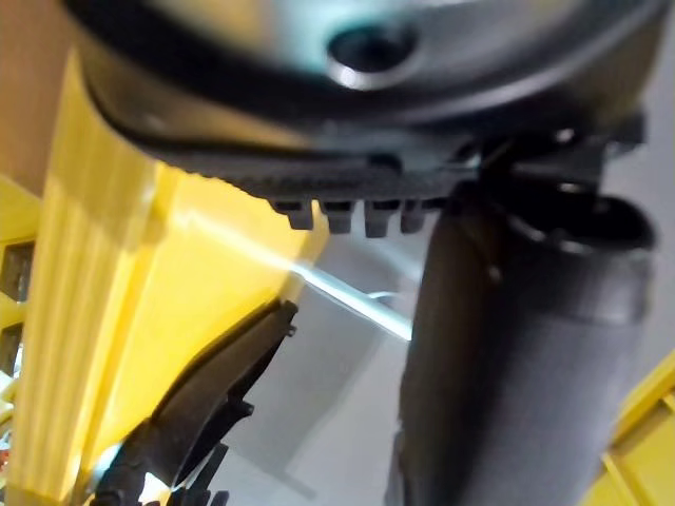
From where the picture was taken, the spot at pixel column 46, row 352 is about 150mm away.
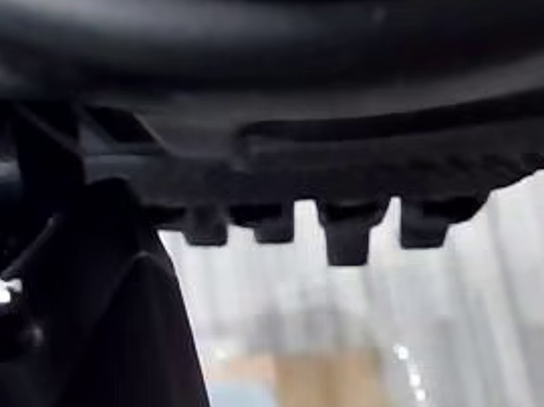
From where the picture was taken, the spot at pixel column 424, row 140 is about 70mm away.
